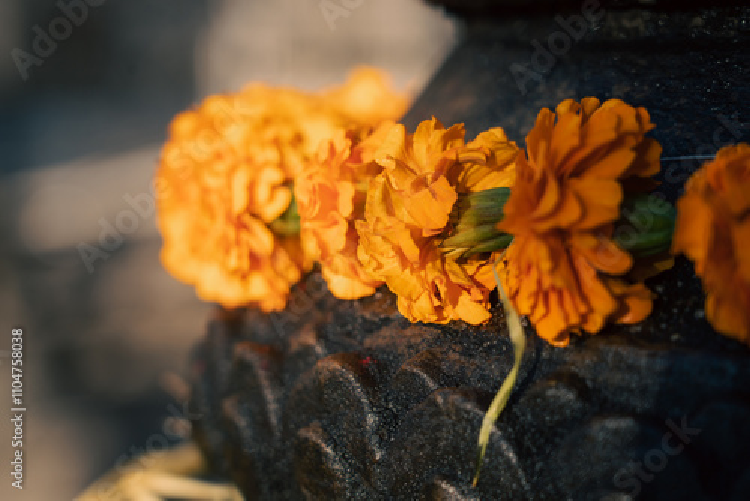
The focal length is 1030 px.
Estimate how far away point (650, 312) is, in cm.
21.7
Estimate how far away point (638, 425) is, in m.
0.20
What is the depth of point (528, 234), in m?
0.21
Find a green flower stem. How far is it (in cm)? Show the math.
Location: (507, 381)
Edges: (474, 486), (504, 252)
Span in the image = √((504 - 474)² + (486 - 252)²) = 236 px
Physical span ≈ 5.0 cm
Depth = focal length × physical span / span in the image = 1030 × 5.0 / 236 = 21.8 cm
